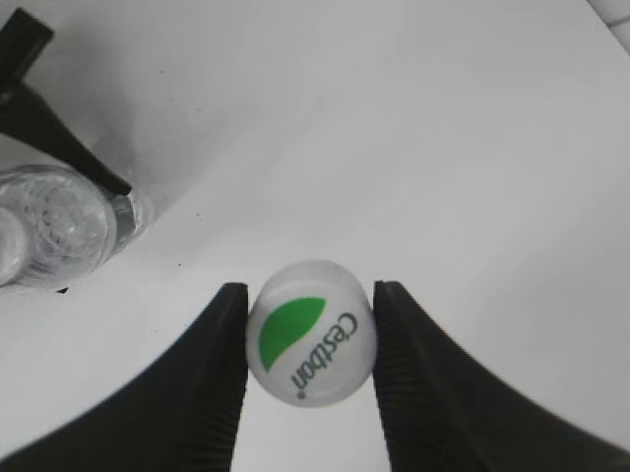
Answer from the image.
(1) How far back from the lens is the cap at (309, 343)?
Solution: 10.8 centimeters or so.
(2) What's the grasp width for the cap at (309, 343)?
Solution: The cap at (309, 343): about 3.0 centimeters.
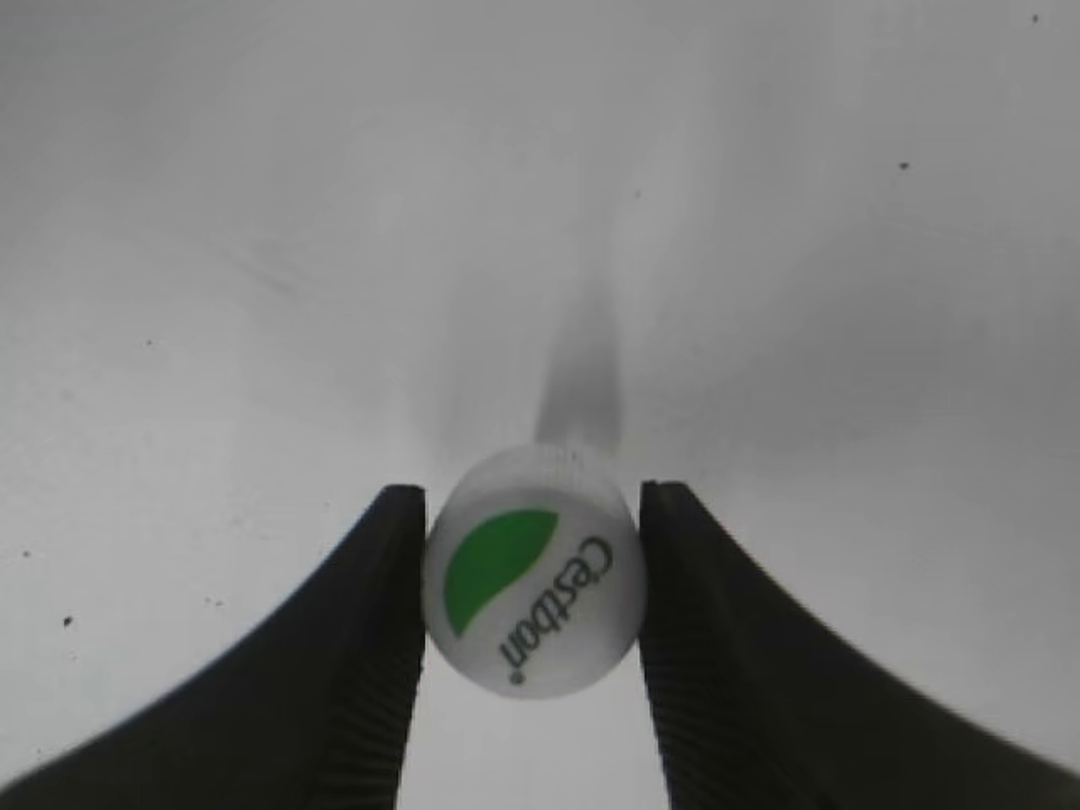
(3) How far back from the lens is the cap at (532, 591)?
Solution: 10.8 centimeters or so.
